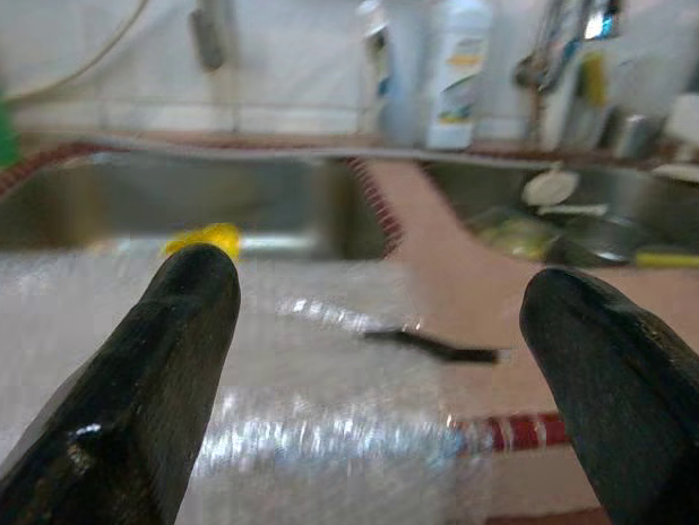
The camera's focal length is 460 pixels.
- distance the spot at (x=472, y=20) to the spot at (x=407, y=373) (centimetres): 51
- foreground pick, the spot at (x=393, y=407) vs the spot at (x=445, y=80): spot at (x=393, y=407)
- measured depth of the spot at (x=413, y=138) (centimetres): 63
- depth to the spot at (x=223, y=479) (centimetres): 21
- camera-to-spot at (x=407, y=373) distance (centimetres): 26
- the spot at (x=472, y=20) distance to camera (centimetres): 58
- Euclidean distance the spot at (x=413, y=138) to the spot at (x=393, y=407) (centimetres): 47
